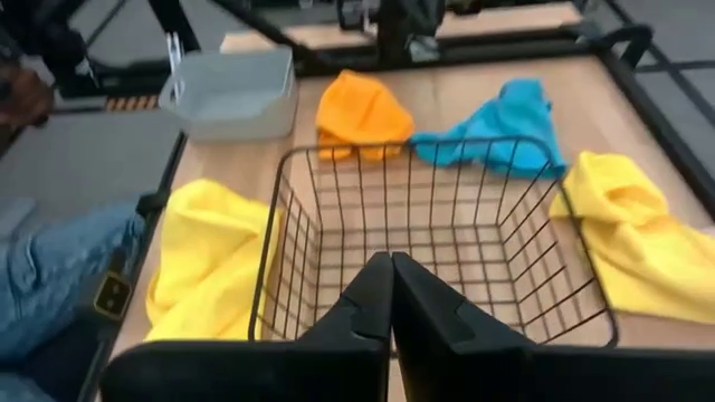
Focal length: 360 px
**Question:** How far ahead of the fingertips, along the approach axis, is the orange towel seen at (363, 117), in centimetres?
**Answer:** 42.5

